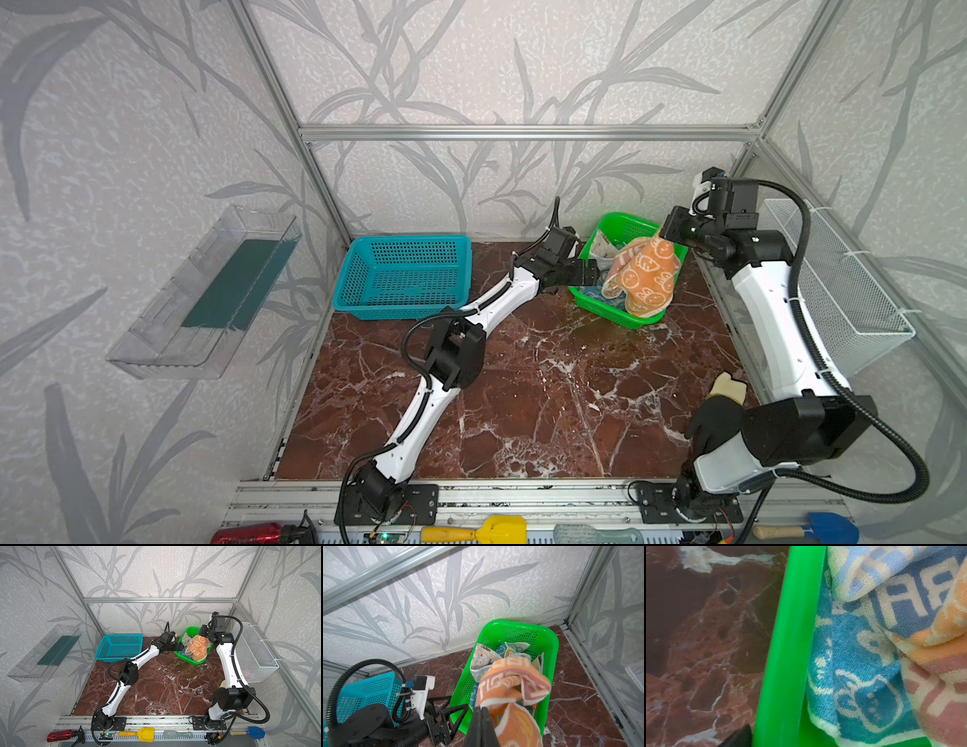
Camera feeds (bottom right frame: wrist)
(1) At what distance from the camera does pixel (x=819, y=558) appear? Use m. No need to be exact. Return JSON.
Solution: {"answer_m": 0.11}
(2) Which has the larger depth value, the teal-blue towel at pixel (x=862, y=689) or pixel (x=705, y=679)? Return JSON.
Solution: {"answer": "pixel (x=705, y=679)"}
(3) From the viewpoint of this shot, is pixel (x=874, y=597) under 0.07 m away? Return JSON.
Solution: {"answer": false}
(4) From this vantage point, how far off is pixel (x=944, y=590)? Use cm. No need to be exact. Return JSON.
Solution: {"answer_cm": 14}
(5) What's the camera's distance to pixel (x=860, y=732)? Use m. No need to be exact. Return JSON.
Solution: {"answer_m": 0.17}
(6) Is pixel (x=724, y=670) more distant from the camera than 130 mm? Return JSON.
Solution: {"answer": true}
